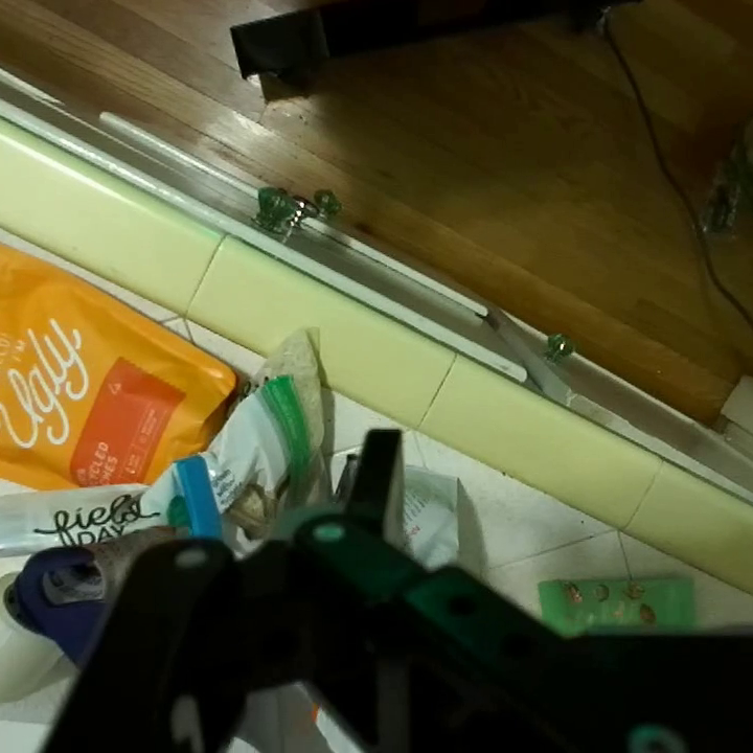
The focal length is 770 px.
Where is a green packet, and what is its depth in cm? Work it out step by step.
Location: (617, 603)
Endpoints: (541, 610), (695, 601)
Apparent size = sqrt((695 - 541)**2 + (610 - 601)**2) = 154 px
Actual size ~ 10.3 cm
Distance = focal length * actual size / apparent size = 770 * 10.3 / 154 = 51.5 cm
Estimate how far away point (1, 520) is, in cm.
36.3
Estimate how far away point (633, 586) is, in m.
0.512
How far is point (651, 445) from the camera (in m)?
0.521
